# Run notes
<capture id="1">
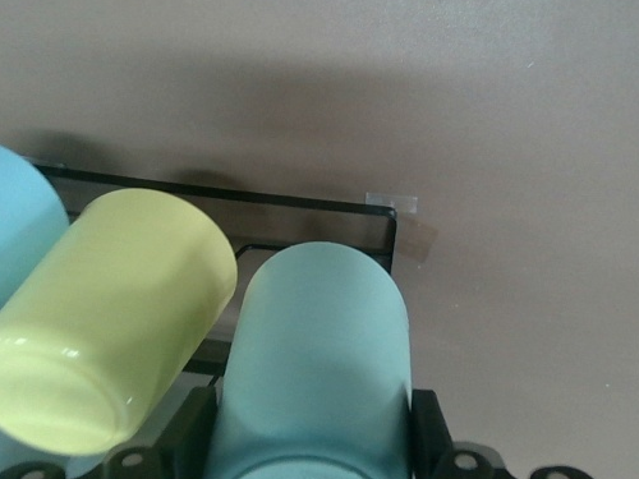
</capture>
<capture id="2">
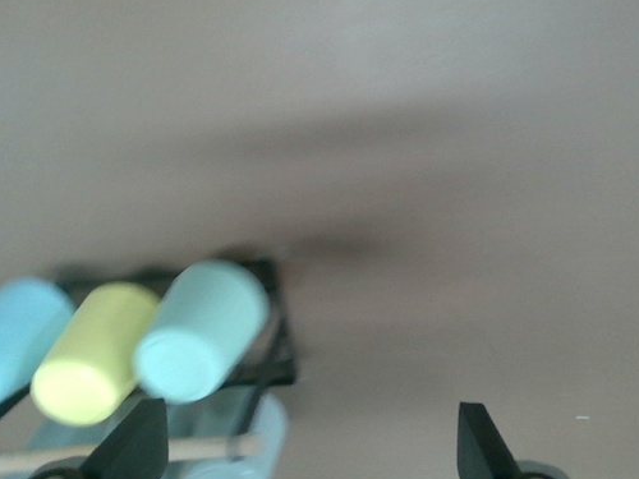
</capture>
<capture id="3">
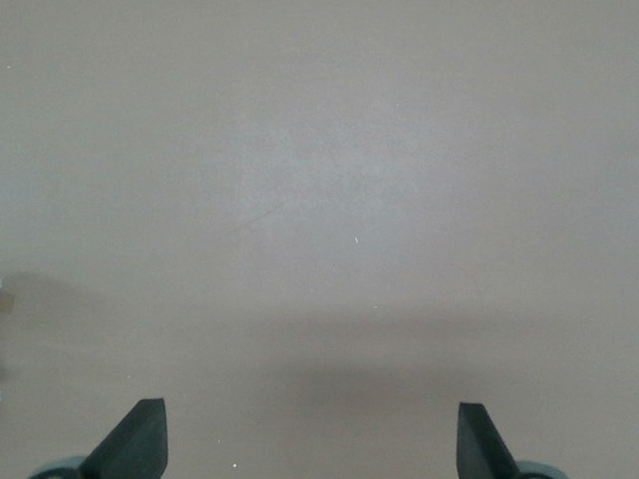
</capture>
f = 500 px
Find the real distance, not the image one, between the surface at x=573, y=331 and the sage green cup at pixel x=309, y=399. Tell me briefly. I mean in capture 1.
That's roughly 9.8 inches.
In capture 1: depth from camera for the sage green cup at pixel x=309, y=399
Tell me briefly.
The depth is 4.9 inches.
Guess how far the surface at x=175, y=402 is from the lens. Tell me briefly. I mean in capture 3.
Approximately 23.1 inches.
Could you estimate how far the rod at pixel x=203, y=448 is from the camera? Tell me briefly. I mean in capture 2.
Roughly 13.0 inches from the viewpoint.
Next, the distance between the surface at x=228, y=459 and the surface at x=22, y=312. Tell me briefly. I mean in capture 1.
~3.3 inches
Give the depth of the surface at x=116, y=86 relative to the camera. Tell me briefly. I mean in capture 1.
It's about 11.0 inches away.
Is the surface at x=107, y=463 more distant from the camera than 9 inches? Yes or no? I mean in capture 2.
no
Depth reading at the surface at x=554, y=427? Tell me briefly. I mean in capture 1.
It's 13.4 inches away.
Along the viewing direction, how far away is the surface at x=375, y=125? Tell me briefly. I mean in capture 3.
Close to 22.1 inches.
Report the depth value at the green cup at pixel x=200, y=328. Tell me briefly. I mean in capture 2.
Estimated at 13.4 inches.
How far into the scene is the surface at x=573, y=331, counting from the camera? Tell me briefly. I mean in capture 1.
The camera is 12.1 inches from the surface at x=573, y=331.
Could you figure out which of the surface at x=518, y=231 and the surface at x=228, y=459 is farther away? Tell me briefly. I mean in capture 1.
I'd go with the surface at x=518, y=231.
